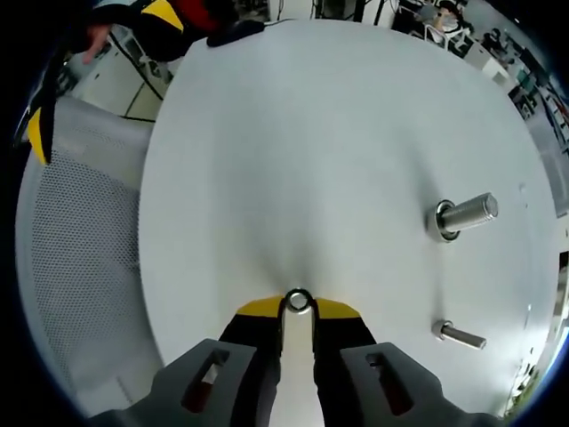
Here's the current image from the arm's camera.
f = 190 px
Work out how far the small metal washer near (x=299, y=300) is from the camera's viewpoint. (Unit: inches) 4.7
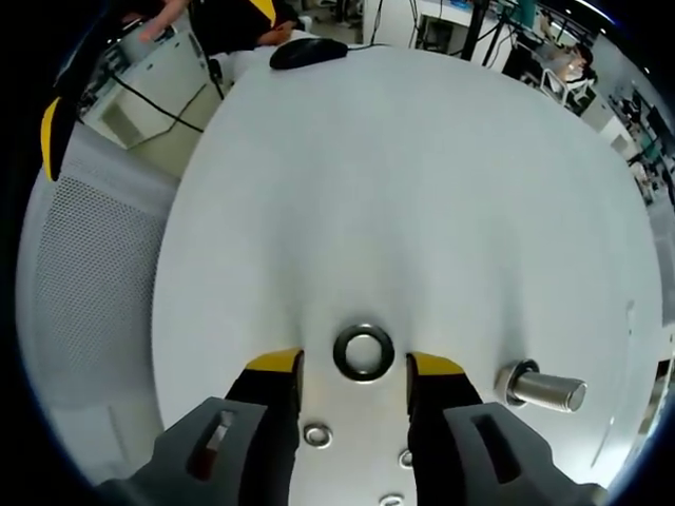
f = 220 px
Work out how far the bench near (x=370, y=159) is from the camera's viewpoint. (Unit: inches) 6.4
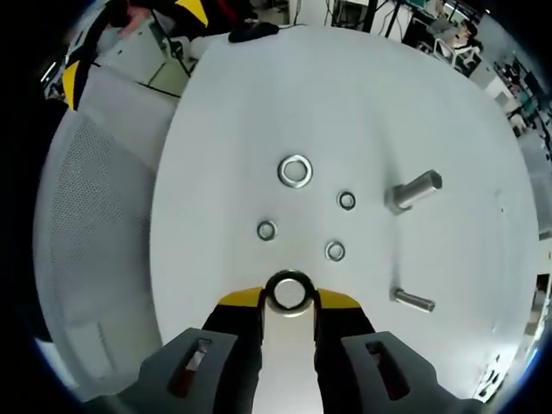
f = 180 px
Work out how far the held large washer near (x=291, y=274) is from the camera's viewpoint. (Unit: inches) 5.0
